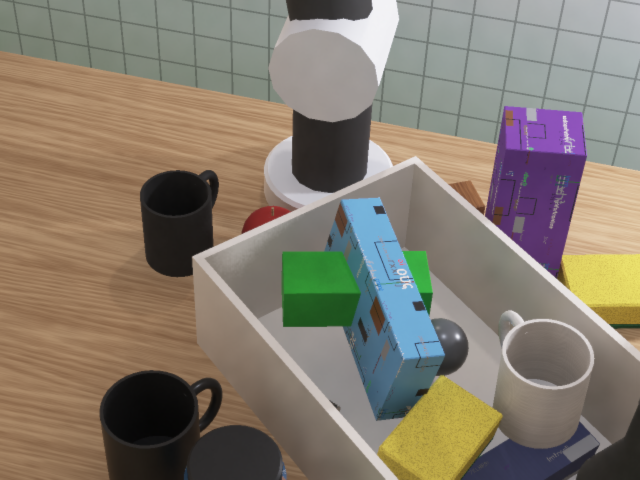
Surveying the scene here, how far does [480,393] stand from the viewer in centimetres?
113.2

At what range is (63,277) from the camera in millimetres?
1227

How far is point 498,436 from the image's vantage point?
1.097m

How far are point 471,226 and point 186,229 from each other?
11.08 inches

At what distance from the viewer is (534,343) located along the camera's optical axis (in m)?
1.048

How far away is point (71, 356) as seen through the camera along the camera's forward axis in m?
1.152

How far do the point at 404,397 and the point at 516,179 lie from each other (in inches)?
9.83

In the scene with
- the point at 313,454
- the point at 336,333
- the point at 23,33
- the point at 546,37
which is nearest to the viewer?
the point at 313,454

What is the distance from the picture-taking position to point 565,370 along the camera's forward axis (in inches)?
41.63

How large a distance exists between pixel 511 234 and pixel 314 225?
0.643 ft

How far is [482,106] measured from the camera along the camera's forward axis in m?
1.597

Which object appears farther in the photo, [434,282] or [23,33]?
[23,33]

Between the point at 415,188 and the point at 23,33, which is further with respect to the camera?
the point at 23,33

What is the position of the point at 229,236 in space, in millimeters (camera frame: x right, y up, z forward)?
(-97, 4, 1278)

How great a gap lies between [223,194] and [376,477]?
483 mm

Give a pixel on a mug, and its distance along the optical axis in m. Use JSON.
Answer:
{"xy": [182, 231], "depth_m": 1.189}

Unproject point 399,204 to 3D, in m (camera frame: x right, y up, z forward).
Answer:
(0.081, 0.036, 1.218)

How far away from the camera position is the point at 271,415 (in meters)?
1.075
